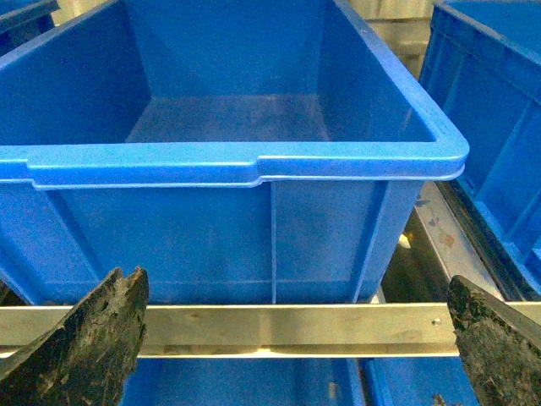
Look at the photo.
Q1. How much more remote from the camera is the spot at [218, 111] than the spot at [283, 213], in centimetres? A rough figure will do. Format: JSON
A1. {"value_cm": 37}

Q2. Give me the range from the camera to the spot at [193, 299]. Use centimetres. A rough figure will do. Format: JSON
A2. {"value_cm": 28}

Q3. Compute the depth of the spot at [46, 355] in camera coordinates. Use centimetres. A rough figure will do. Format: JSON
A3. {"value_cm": 7}

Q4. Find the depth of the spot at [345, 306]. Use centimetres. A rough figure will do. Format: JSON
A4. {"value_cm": 26}

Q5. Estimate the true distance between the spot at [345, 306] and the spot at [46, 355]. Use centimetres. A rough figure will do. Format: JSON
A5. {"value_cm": 22}

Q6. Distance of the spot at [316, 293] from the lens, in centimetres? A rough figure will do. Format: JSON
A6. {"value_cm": 28}

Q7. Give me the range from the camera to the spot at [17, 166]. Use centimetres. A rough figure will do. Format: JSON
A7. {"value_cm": 18}

